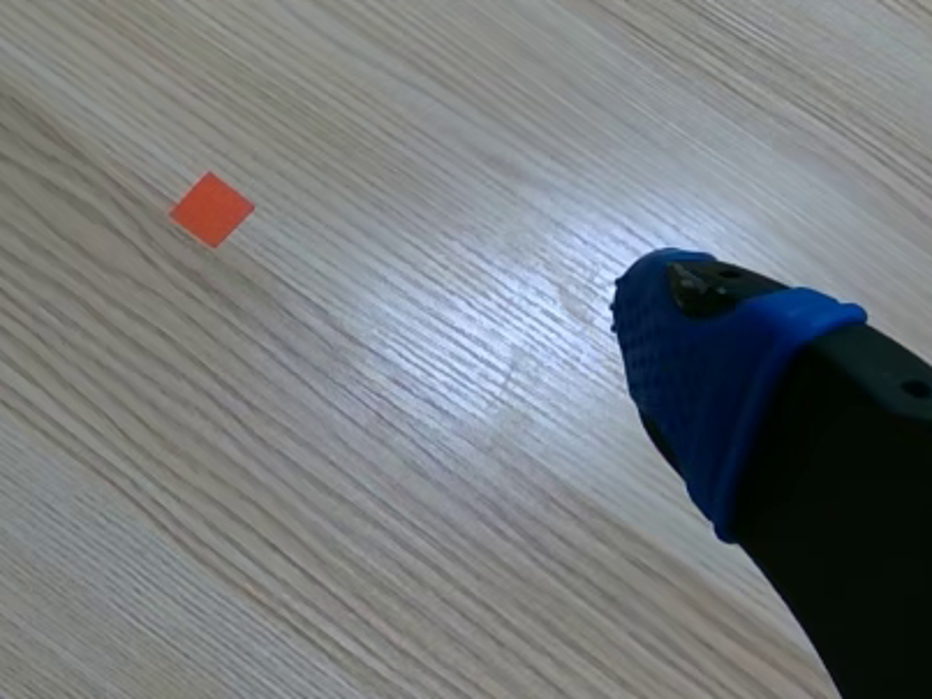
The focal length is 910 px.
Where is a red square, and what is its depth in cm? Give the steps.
Pixel: (213, 209)
Edges: (191, 233), (231, 188)
Apparent span = sqrt((231 - 191)^2 + (233 - 188)^2) = 60 px
True span ≈ 2.0 cm
Distance from the camera = focal length * true span / apparent span = 910 * 2.0 / 60 = 30.3 cm
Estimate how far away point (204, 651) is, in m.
0.25
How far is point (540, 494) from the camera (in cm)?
28.0
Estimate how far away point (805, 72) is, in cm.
35.9
